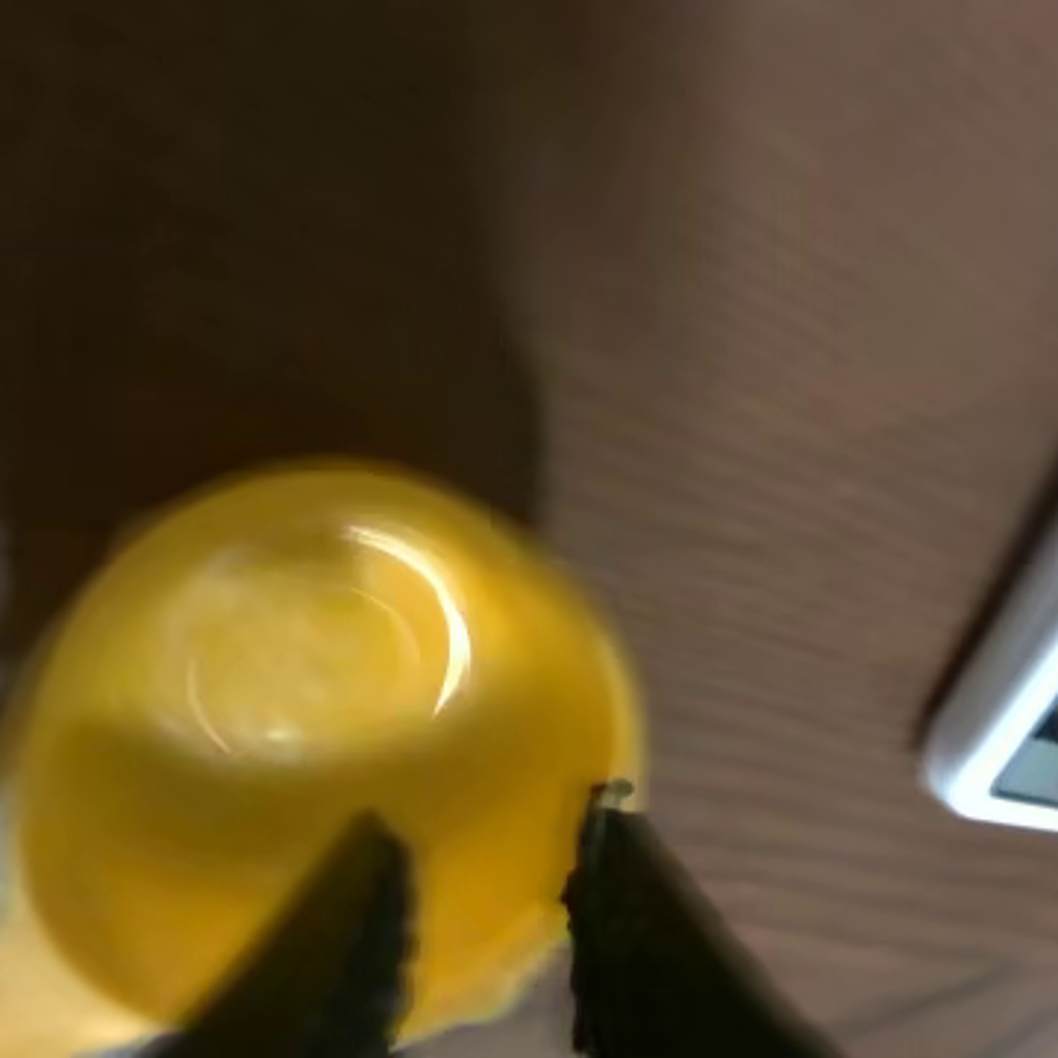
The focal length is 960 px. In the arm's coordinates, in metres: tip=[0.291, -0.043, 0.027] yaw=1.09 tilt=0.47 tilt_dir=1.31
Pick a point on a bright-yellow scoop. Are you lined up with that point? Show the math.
Bright-yellow scoop: at (324, 659)
Where the gripper would land: (393, 733)
Error right in the picture ≈ -0.007 m
Error up in the picture ≈ 0.010 m
Picture right, in the arm's axes = (cos(yaw), sin(yaw)) = (cos(1.09), sin(1.09)) = (0.462, 0.887)
Picture up, in the arm's axes = (-sin(yaw), cos(yaw)) = (-0.887, 0.462)
Move = error right · picture right + error up · picture up = -0.007 · (0.462, 0.887) + 0.010 · (-0.887, 0.462) = (-0.012, -0.002) m
Goal = tip + move = (0.291, -0.043) + (-0.012, -0.002) = (0.279, -0.045) m
Distance to move = √((-0.012)² + (-0.002)²) = 0.012 m
Lined up (within 0.02 m)? 0.012 < 0.02, so yes
